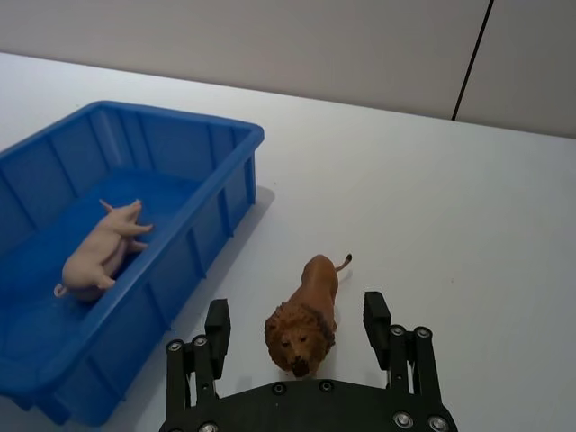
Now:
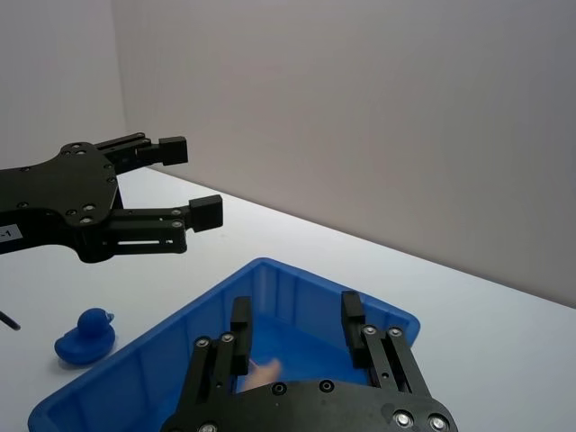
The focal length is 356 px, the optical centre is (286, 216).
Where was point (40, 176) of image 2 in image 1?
moved
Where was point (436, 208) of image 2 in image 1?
[299, 34]
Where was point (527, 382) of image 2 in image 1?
[379, 175]
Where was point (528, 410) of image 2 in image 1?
[376, 195]
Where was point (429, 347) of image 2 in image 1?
[294, 165]
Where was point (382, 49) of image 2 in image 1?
out of view
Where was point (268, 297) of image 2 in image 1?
[120, 145]
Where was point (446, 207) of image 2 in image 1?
[309, 31]
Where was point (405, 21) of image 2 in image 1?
out of view
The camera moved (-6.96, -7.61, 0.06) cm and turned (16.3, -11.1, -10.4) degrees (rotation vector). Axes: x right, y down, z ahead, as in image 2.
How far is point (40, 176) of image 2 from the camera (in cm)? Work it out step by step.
Same point in image 1: it moved, so can't triangulate
Depth: about 18.6 cm
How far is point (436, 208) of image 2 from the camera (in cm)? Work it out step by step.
Same point in image 1: (299, 34)
Lens distortion: small
Without the rotation = (299, 34) rotated by (-16.3, 11.1, 10.4) degrees = (387, 155)
Disparity in y = 155 - 208 = -53 px
Pixels from centre = 155 - 216 = -61 px
Depth = (focal length * move down - pixels from centre * move ahead) / disparity = (356 * (-7.61) - (-61) * 0.06) / (-53) = (-2709.16 - (-3.66)) / (-53) = -2705.5 / (-53) = 51.0 cm
